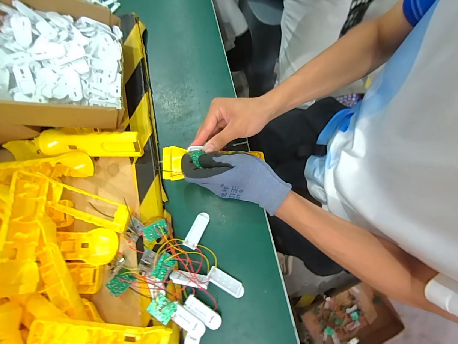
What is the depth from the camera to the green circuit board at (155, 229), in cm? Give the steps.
Edge pixels: (143, 237), (168, 225)
True span across the view ≈ 4.3 cm
Span in pixels = sqrt((168 - 143)^2 + (237 - 225)^2) = 28 px
Focal length ≈ 220 px
Depth = focal length * true span / span in pixels = 220 * 4.3 / 28 = 33.8 cm
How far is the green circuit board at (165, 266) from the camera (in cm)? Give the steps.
Edge pixels: (170, 254), (156, 279)
True span across the view ≈ 4.2 cm
Span in pixels = sqrt((170 - 156)^2 + (279 - 254)^2) = 29 px
Depth = focal length * true span / span in pixels = 220 * 4.2 / 29 = 31.9 cm
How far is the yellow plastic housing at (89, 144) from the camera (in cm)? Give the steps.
Edge pixels: (37, 142), (141, 145)
True span across the view ≈ 17.8 cm
Span in pixels = sqrt((141 - 37)^2 + (145 - 142)^2) = 104 px
Depth = focal length * true span / span in pixels = 220 * 17.8 / 104 = 37.7 cm
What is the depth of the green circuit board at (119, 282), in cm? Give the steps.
Edge pixels: (109, 292), (132, 272)
True span across the view ≈ 4.4 cm
Span in pixels = sqrt((132 - 109)^2 + (292 - 272)^2) = 30 px
Depth = focal length * true span / span in pixels = 220 * 4.4 / 30 = 32.3 cm
